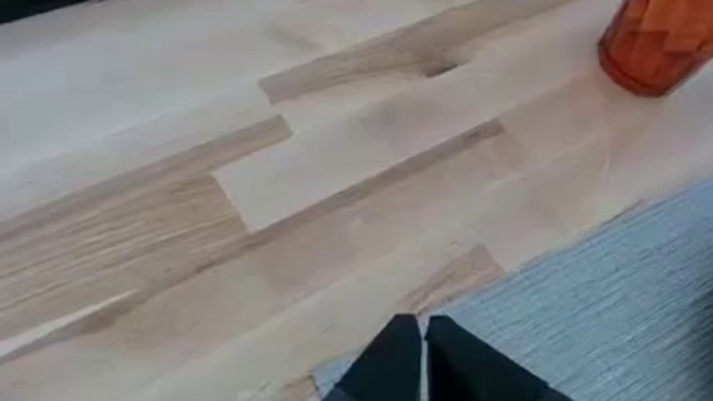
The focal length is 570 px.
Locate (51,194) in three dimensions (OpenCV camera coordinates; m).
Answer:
(-0.154, -0.003, 0.294)

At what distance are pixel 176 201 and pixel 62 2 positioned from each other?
0.500ft

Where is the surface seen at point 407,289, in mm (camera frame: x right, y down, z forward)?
(27, 47, 300)

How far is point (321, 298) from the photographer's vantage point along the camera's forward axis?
0.290 meters

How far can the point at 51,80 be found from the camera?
1.076ft

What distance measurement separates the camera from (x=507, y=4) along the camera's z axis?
42.7 centimetres

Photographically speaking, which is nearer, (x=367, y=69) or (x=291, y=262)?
(x=291, y=262)

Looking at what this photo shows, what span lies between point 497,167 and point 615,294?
10.2 cm

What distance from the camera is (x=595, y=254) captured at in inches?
13.03

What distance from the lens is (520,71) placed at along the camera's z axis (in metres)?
0.395

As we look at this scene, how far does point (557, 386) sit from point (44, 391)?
24.5cm

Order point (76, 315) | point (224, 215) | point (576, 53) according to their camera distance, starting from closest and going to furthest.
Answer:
1. point (76, 315)
2. point (224, 215)
3. point (576, 53)

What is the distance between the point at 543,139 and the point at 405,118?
9.1 centimetres

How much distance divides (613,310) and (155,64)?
301 mm

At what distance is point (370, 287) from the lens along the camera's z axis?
11.69 inches

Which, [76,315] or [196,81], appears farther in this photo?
[196,81]

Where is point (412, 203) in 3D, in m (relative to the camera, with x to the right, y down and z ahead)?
(0.033, 0.002, 0.327)

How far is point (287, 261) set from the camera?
297 mm

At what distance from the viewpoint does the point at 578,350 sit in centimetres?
29.8

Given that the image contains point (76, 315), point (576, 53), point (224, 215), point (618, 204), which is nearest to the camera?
point (76, 315)

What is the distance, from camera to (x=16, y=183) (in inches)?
11.55

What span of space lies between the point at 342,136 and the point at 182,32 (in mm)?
119

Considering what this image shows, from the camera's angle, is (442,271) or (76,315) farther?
(442,271)
